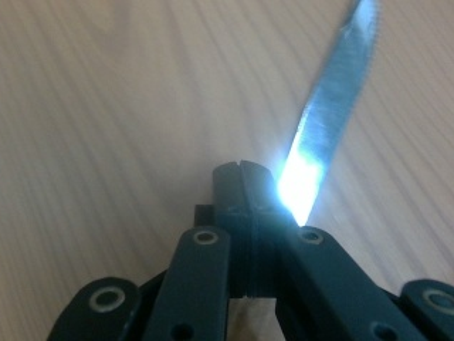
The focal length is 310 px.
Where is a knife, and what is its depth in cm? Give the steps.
Location: (332, 115)
Edges: (308, 100), (347, 116)
Apparent size = sqrt((347 - 308)^2 + (116 - 100)^2) = 42 px
Physical size: about 1.6 cm
Depth = focal length * physical size / apparent size = 310 * 1.6 / 42 = 11.8 cm
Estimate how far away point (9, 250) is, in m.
0.114
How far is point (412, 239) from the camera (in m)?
0.107
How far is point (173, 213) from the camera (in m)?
0.113
